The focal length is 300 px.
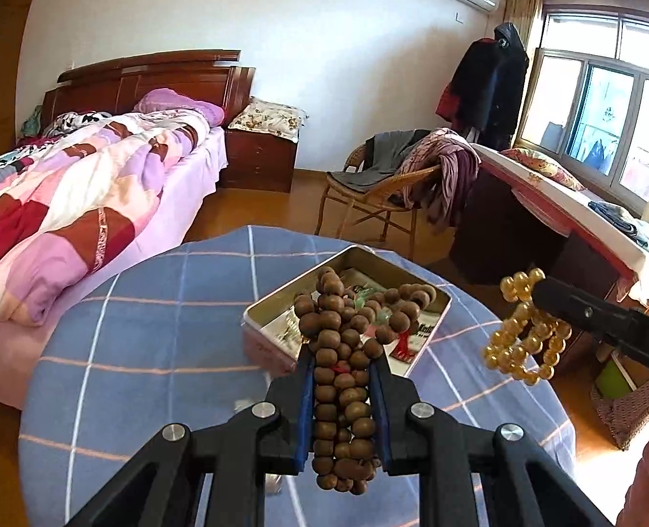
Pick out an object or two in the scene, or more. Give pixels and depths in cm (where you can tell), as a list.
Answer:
- gold bead bracelet [520, 349]
- bench [142, 354]: 24.2 cm
- bunched brown wooden bead strand [341, 379]
- open pink tin [263, 330]: 24.5 cm

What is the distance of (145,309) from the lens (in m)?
0.285

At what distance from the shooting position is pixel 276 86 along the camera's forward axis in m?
2.074

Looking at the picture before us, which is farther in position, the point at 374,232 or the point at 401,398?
the point at 374,232

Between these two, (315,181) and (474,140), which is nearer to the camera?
(474,140)

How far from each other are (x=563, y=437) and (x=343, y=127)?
8.357ft

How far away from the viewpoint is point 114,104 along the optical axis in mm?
1676

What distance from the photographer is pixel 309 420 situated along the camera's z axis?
8.4 centimetres

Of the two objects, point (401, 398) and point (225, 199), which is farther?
point (225, 199)

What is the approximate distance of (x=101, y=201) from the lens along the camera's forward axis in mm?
603

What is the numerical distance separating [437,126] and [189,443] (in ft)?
9.626

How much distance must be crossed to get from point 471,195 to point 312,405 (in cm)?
178.6

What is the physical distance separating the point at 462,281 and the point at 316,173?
5.220 feet

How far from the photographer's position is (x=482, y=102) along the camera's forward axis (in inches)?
67.10

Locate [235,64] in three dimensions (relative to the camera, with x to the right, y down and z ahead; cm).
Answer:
(-71.0, -154.9, 187.1)

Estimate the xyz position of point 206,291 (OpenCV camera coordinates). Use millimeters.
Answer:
(-140, 32, 333)

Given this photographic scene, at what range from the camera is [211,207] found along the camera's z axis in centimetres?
184.3

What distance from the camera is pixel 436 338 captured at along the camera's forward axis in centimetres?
33.5
